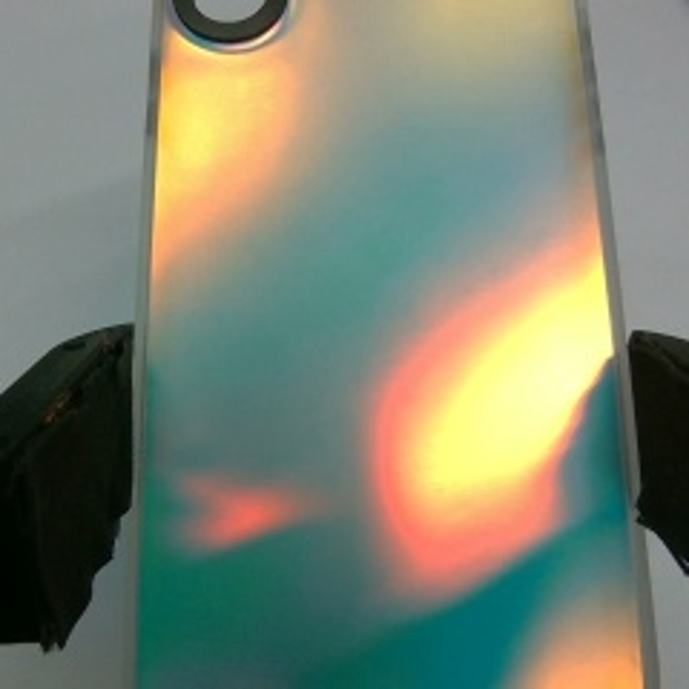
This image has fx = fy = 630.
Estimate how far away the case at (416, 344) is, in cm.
8.3
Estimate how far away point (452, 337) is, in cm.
8.2
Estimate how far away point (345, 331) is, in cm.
8.1
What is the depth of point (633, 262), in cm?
19.8
